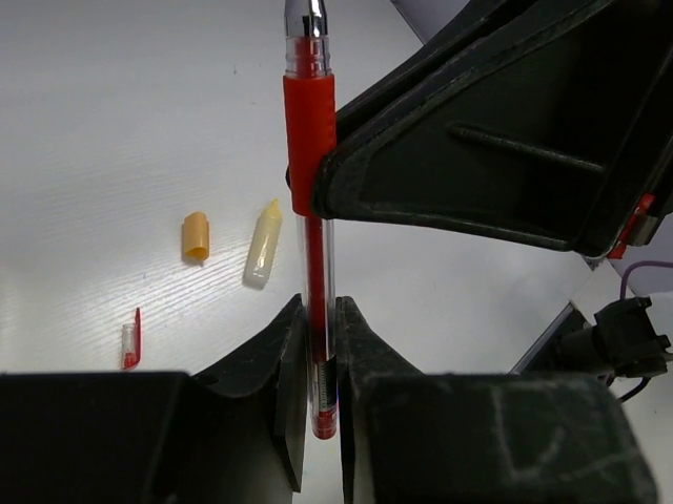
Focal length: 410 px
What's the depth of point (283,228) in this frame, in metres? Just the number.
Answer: 0.448
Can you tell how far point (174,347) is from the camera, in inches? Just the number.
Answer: 13.5
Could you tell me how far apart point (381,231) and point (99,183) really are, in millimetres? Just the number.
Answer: 310
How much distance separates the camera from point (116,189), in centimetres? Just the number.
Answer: 37.5
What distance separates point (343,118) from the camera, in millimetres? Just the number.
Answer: 96
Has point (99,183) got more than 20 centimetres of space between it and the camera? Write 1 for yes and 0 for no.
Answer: 1
